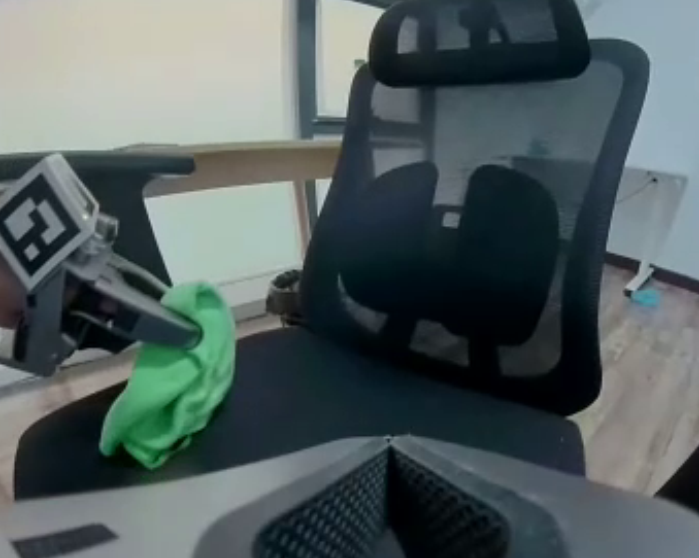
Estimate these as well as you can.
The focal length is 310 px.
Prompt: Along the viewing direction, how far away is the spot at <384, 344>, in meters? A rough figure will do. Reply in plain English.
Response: The spot at <384, 344> lies at roughly 0.47 m from the camera.

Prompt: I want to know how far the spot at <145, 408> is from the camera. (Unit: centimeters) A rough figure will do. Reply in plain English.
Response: The spot at <145, 408> appears at a camera distance of 24 cm.

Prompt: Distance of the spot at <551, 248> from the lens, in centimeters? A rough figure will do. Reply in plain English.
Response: The spot at <551, 248> has a depth from the camera of 33 cm.

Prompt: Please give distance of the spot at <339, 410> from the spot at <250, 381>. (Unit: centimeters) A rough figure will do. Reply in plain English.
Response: distance from the spot at <339, 410> to the spot at <250, 381> is roughly 13 cm

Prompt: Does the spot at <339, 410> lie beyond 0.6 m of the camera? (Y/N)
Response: N.

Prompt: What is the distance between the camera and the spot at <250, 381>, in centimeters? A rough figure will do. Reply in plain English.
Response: Along the camera's viewing axis, the spot at <250, 381> is 40 cm out.

